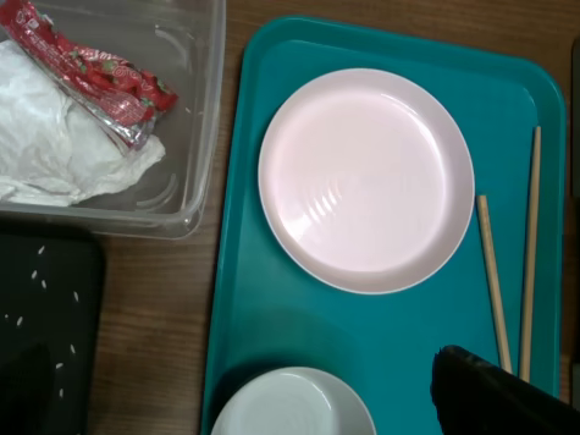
How far ahead of your fingertips is the teal tray near <288, 321>, counting only the way the gripper faces? Round it.
18 centimetres in the pointing direction.
Horizontal alignment with the teal tray near <288, 321> requires moving which way, left or right?
Right, as far as I can tell.
